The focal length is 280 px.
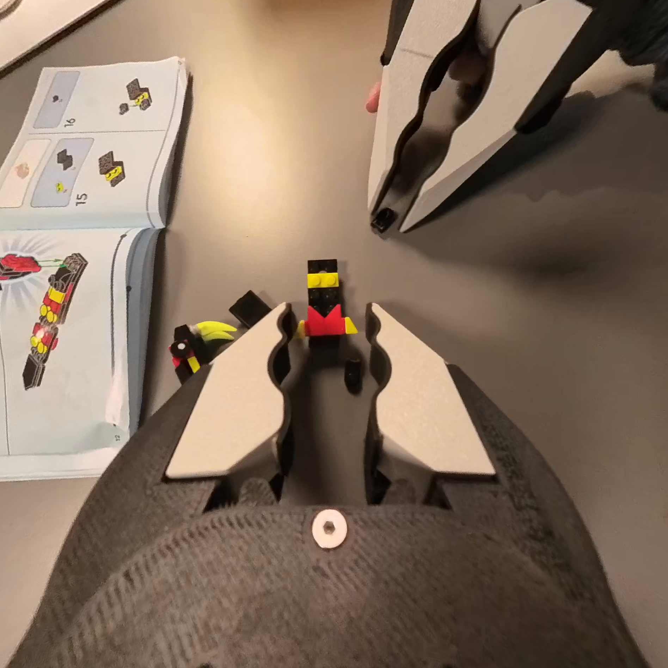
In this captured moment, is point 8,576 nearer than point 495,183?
Yes

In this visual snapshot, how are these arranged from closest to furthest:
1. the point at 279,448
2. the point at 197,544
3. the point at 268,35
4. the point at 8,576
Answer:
the point at 197,544, the point at 279,448, the point at 8,576, the point at 268,35

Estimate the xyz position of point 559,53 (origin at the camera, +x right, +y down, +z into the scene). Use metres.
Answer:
(0.090, -0.113, 0.115)

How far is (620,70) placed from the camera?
0.671 feet

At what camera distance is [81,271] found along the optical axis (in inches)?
5.27

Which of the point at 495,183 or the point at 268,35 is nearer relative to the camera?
the point at 495,183

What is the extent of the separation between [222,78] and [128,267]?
0.522 feet

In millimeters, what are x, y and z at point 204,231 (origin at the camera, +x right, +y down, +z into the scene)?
(-77, -60, 168)

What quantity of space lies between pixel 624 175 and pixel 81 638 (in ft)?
0.967

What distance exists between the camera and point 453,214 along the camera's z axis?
17.2cm

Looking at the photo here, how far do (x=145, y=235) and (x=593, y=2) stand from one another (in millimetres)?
217

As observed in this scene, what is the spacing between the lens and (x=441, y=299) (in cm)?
15.7

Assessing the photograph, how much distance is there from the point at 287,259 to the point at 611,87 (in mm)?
257

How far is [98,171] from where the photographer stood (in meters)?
0.170

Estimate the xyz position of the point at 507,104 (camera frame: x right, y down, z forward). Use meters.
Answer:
(0.075, -0.100, 0.125)

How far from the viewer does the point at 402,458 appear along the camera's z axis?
0.067 meters

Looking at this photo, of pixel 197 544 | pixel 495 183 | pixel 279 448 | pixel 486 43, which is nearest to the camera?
pixel 197 544

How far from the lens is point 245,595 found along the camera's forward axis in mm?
42

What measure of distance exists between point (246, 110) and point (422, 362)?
0.208 metres

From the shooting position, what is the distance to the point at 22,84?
0.651 ft

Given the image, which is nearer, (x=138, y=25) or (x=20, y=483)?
(x=20, y=483)

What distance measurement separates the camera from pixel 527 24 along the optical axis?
11.5cm
